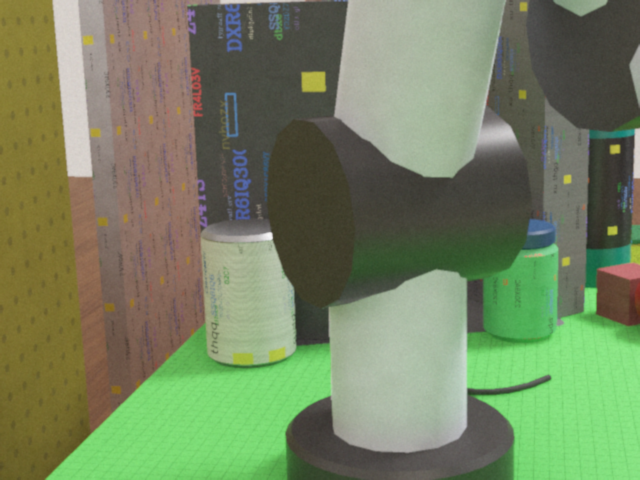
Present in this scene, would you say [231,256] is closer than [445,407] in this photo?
No

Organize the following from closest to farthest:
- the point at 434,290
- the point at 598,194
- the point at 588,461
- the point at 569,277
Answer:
the point at 434,290 < the point at 588,461 < the point at 569,277 < the point at 598,194

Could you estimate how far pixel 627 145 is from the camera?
102.6 cm

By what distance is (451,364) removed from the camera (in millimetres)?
609

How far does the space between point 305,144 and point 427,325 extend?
12.2cm

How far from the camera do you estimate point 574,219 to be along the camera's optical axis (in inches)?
37.17

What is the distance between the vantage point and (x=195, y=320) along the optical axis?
2.440m

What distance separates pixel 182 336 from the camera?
2353mm

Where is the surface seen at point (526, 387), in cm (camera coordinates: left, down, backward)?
(-15.4, 11.0, -78.8)

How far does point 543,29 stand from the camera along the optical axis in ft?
1.826

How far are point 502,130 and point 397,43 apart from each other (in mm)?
101

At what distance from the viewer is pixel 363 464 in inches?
23.37

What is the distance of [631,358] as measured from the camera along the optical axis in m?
0.850

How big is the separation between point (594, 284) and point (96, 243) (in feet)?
11.502

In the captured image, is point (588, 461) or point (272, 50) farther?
point (272, 50)

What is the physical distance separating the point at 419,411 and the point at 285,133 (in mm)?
176

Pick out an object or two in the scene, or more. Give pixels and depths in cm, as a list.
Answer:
- jar [525,291]: 87.8 cm

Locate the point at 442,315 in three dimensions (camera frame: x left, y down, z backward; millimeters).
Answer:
(-69, 43, -598)
